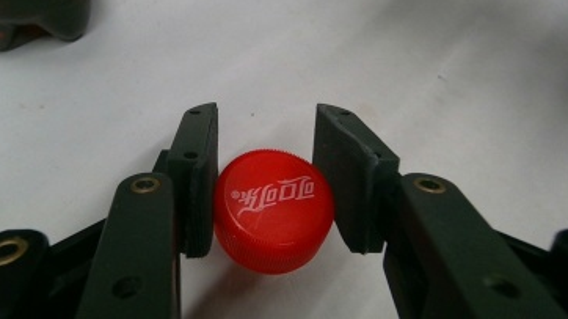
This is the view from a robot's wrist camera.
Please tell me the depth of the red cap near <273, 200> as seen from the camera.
Maybe 7.8 cm.
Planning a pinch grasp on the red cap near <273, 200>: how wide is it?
2.7 cm
